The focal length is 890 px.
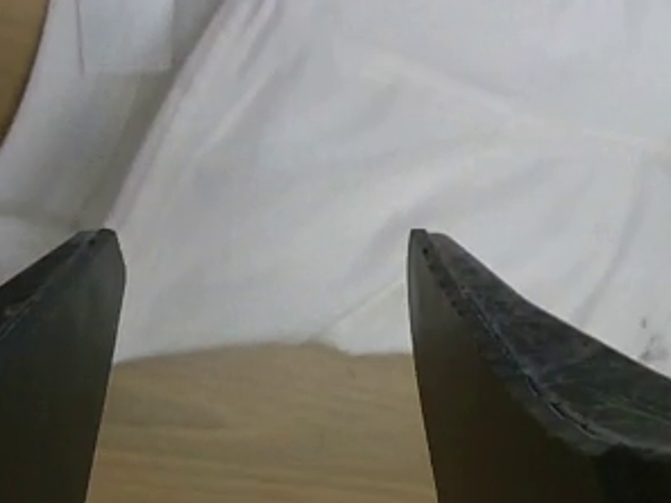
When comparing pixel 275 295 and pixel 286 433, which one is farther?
pixel 286 433

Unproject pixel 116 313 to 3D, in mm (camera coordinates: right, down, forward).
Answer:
(-34, 9, 139)

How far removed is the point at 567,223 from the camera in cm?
31.5

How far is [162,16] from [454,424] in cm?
17.7

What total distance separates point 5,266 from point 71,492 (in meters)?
0.14

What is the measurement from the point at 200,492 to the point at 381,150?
0.13m

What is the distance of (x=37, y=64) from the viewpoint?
0.23 meters

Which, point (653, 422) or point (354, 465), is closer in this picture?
point (653, 422)

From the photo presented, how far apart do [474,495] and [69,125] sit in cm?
18.1

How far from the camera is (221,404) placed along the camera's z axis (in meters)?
0.29

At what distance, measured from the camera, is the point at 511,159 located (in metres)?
0.30

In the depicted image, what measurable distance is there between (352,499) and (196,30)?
0.575 feet

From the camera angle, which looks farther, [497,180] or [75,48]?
[497,180]

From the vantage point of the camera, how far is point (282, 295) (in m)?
0.27

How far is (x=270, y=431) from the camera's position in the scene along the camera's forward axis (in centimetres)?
30.3

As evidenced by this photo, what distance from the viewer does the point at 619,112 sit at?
1.022ft

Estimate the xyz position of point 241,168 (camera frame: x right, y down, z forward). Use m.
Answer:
(-0.028, -0.025, 0.261)

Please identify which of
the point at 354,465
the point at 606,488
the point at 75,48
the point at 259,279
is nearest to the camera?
the point at 606,488

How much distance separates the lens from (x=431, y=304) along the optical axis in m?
0.12

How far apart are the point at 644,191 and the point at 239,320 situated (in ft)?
0.52

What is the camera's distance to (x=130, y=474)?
0.28 metres

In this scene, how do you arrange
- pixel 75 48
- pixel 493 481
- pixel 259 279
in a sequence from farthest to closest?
1. pixel 259 279
2. pixel 75 48
3. pixel 493 481

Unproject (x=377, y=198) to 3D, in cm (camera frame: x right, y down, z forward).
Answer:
(1.3, -1.7, 28.0)
